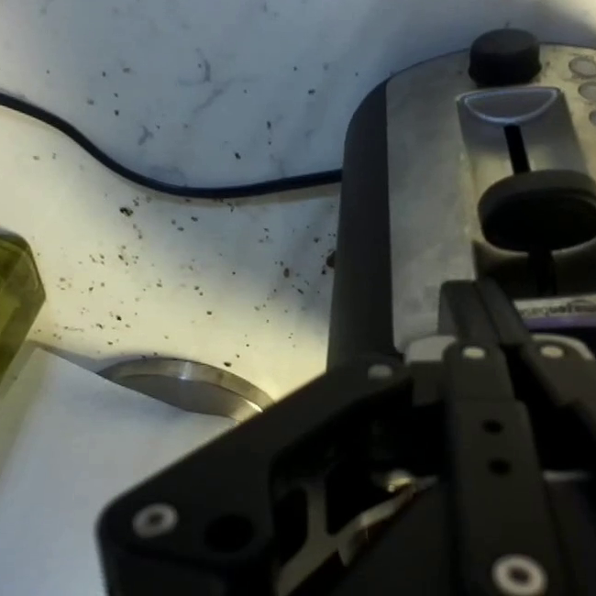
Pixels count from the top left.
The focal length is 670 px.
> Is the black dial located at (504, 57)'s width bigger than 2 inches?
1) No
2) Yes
1) No
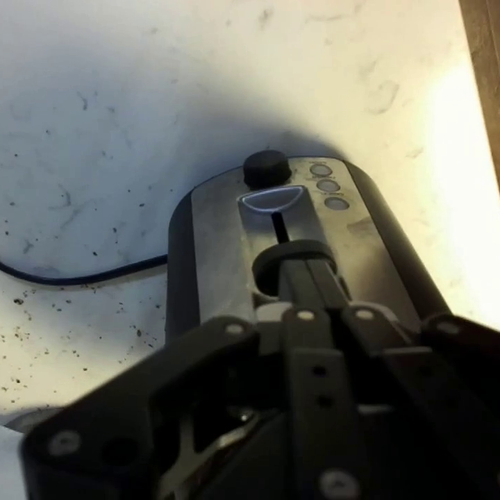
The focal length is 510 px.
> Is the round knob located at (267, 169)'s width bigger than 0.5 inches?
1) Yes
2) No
1) Yes
